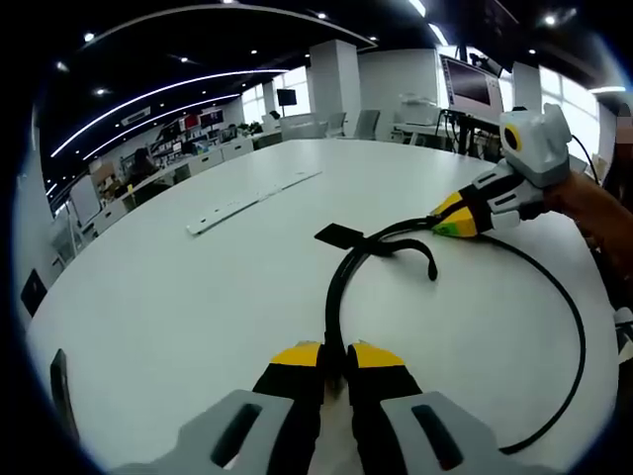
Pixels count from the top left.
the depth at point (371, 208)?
Around 28 cm.

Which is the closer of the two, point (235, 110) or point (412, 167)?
Point (412, 167).

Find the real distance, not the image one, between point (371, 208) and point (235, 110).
Around 776 cm.

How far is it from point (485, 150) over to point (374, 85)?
Around 341 cm.

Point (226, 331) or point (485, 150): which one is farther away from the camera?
Point (485, 150).

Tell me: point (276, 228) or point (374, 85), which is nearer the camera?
Point (276, 228).

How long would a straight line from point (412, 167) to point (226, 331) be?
Around 47 cm.

